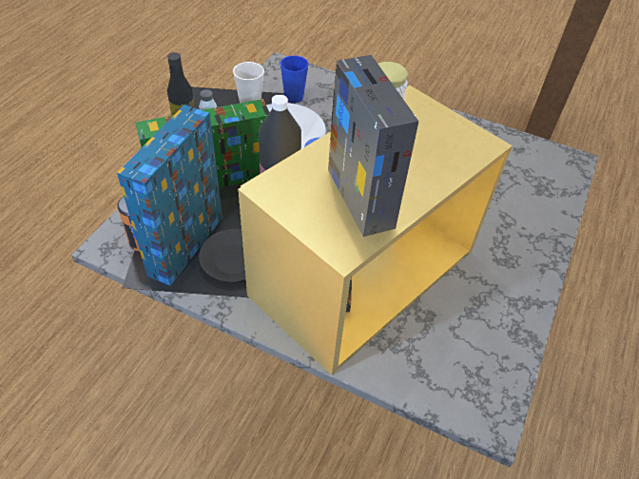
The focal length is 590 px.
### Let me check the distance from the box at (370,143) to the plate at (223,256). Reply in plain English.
The real-world distance between the box at (370,143) and the plate at (223,256) is approximately 57.1 cm.

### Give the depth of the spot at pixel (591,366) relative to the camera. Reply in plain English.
The distance between the lens and the spot at pixel (591,366) is 212.9 cm.

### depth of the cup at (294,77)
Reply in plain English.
In this image, the depth of the cup at (294,77) is roughly 157.0 cm.

